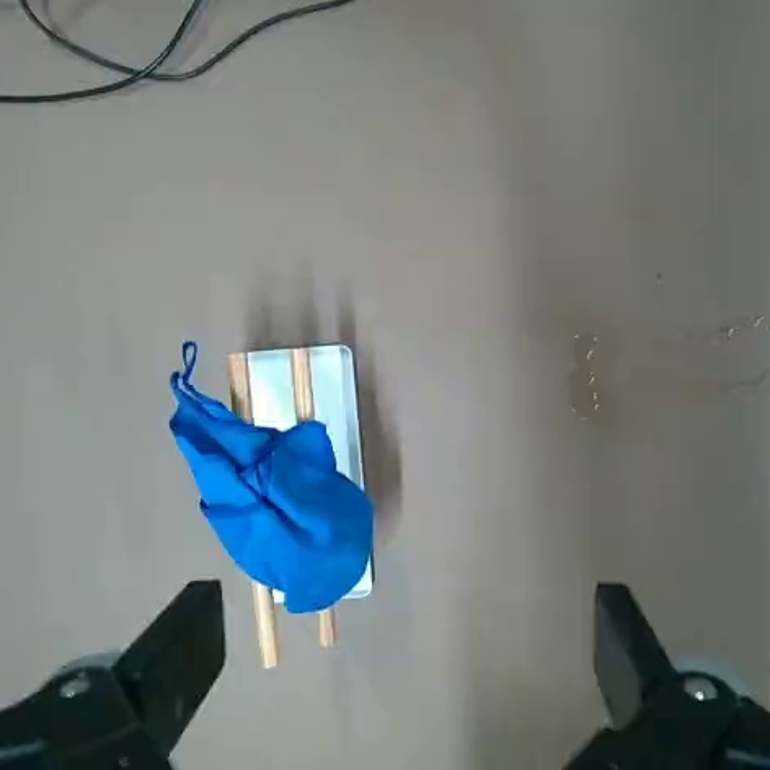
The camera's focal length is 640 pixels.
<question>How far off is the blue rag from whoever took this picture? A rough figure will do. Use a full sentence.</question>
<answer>From where the picture was taken, the blue rag is about 45 centimeters away.</answer>
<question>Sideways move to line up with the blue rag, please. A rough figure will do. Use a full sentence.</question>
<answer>I need to move sideways to line up with the blue rag, and the move is 11 centimeters to the left.</answer>
